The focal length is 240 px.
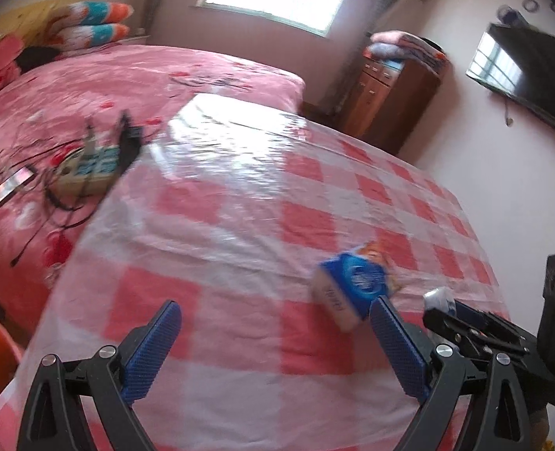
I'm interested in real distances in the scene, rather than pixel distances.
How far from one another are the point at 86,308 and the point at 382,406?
0.708 ft

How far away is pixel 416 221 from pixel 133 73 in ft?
3.347

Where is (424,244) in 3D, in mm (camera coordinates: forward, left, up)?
(286, -201, -25)

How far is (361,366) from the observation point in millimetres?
147

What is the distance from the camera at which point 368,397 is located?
0.427ft

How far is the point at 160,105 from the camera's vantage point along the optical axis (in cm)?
52.4

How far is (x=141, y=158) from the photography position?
0.221 meters

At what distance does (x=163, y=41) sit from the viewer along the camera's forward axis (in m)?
1.872

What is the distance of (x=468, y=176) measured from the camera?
0.855 metres

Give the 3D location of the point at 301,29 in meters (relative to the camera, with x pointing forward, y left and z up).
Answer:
(1.821, -0.251, 1.980)

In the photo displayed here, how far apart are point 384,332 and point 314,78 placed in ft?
8.745

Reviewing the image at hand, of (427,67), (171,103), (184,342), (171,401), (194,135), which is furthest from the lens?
(427,67)

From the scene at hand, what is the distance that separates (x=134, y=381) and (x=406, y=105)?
175.5 centimetres

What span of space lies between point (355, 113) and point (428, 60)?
2.650ft

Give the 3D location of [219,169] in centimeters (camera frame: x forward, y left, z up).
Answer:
(24.8, 6.2, 6.0)

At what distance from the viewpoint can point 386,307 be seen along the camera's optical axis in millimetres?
94

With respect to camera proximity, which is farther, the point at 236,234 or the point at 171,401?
the point at 236,234

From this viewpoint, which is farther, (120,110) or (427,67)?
(427,67)

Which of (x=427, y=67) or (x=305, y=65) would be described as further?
(x=305, y=65)

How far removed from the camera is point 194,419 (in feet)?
0.311

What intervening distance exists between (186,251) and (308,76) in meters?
2.601

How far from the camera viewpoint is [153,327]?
3.15 inches

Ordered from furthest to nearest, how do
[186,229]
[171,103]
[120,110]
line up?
[171,103] > [120,110] > [186,229]
